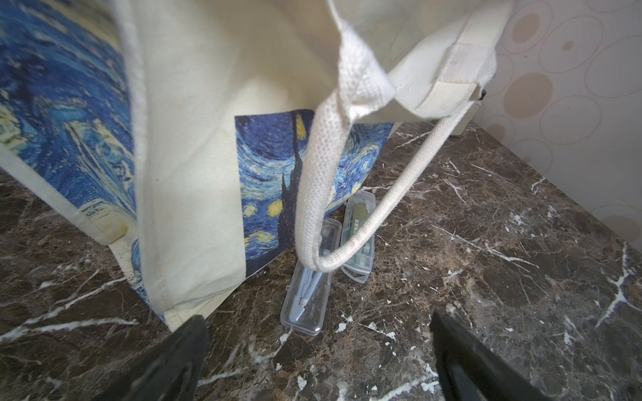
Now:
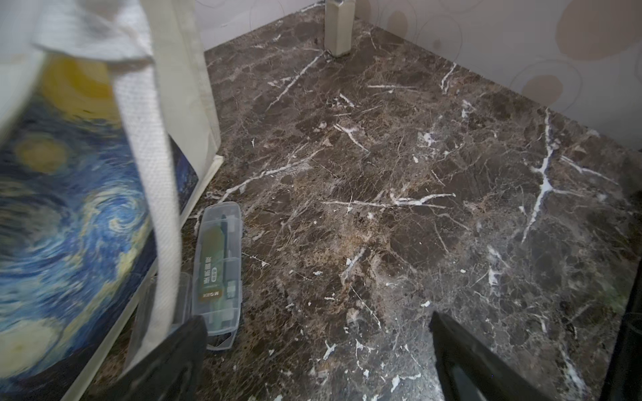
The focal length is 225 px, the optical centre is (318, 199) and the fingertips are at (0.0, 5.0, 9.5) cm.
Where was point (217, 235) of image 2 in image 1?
[363, 210]
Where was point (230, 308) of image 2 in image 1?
[365, 258]
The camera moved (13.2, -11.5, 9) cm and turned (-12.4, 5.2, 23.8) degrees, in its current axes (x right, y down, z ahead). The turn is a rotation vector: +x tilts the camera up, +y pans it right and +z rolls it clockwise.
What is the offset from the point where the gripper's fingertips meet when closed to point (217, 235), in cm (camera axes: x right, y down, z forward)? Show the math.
Match in image 1: (363, 210)
Lens distortion: small
With the camera's turn undone = (363, 210) rotated by (12.4, -5.2, -23.8) degrees = (334, 147)
Parallax in x = 334 − 217 = 117 px
Pixels from centre = 334 − 318 = 16 px
Depth = (focal length × move right − pixels from centre × move ahead) ÷ parallax = (225 × 13.2 − 16 × 9) ÷ 117 = (2970 − 144) ÷ 117 = 2826 ÷ 117 = 24.2 cm
Right of the camera ≈ -10.8 cm
Down from the camera ≈ 3.6 cm
Offset = (right, down, depth) − fingertips = (-10.8, 3.6, 24.2) − (0.0, 5.0, 9.5) = (-10.8, -1.4, 14.7) cm
Between the fingers? no
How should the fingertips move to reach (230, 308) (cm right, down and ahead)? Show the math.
Match in image 1: (365, 258)
Lens distortion: small
With the camera's turn undone = (365, 258) rotated by (12.4, -5.2, -23.8) degrees = (353, 190)
Parallax in x = 353 − 230 = 123 px
Pixels from centre = 353 − 318 = 35 px
Depth = (focal length × move right − pixels from centre × move ahead) ÷ parallax = (225 × 13.2 − 35 × 9) ÷ 123 = (2970 − 315) ÷ 123 = 2655 ÷ 123 = 21.6 cm
Right of the camera ≈ -8.4 cm
Down from the camera ≈ 9.8 cm
Offset = (right, down, depth) − fingertips = (-8.4, 9.8, 21.6) − (0.0, 5.0, 9.5) = (-8.4, 4.8, 12.1) cm
Between the fingers? no
